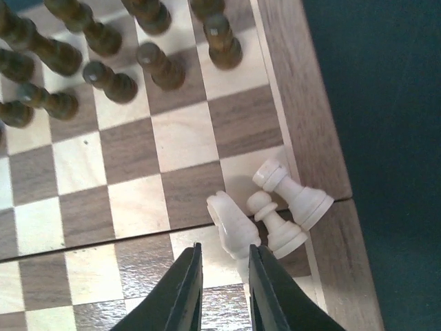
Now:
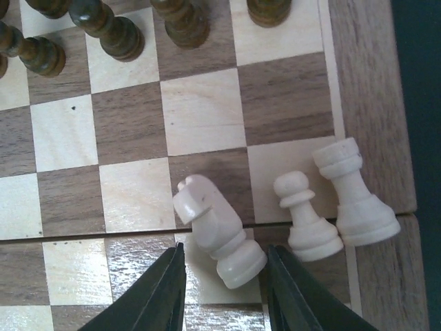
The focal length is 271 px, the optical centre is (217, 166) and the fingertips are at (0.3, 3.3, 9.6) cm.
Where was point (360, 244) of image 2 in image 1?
[310, 227]
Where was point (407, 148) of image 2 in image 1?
[338, 149]
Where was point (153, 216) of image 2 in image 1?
[152, 221]
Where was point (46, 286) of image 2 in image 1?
[69, 289]
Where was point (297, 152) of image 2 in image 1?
[257, 160]
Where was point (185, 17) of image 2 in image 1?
[165, 70]
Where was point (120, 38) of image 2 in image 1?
[119, 88]
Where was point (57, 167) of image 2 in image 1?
[74, 190]
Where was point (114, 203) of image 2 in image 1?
[120, 214]
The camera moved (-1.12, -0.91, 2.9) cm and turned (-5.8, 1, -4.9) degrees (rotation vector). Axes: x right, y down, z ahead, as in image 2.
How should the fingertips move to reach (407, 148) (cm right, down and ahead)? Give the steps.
Match in image 1: (338, 149)
Lens distortion: small
With the camera's turn undone = (338, 149) rotated by (5.8, -1, 4.9) degrees = (336, 132)
Disparity in x = 336 - 407 = -71 px
Pixels from centre = 336 - 217 = 119 px
Depth = (focal length * move right - pixels from centre * move ahead) / disparity = (271 * (-1.12) - 119 * 2.9) / (-71) = (-303.52 - 345.1) / (-71) = -648.62 / (-71) = 9.1 cm
Right of the camera = (x - centre x) * depth / focal length = (407 - 217) * 9.1 / 271 = 6.4 cm
Down from the camera = (y - centre y) * depth / focal length = (148 - 166) * 9.1 / 271 = -0.6 cm
Offset = (right, down, depth) - fingertips = (6.4, -0.6, 9.1) - (0.3, 3.3, 9.6) = (6.1, -3.9, -0.5) cm
Is that point where the fingertips would close? no
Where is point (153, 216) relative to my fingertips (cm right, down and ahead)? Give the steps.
Match in image 1: (152, 221)
Lens distortion: small
With the camera's turn undone = (152, 221) rotated by (5.8, -1, 4.9) degrees = (145, 187)
Disparity in y = 187 - 216 = -29 px
Pixels from centre = 187 - 166 = 21 px
Depth = (focal length * move down - pixels from centre * move ahead) / disparity = (271 * (-0.91) - 21 * 2.9) / (-29) = (-246.61 - 60.9) / (-29) = -307.51 / (-29) = 10.6 cm
Right of the camera = (x - centre x) * depth / focal length = (153 - 217) * 10.6 / 271 = -2.5 cm
Down from the camera = (y - centre y) * depth / focal length = (216 - 166) * 10.6 / 271 = 2.0 cm
Offset = (right, down, depth) - fingertips = (-2.5, 2.0, 10.6) - (0.3, 3.3, 9.6) = (-2.8, -1.3, 1.0) cm
Is that point where the fingertips would close? maybe
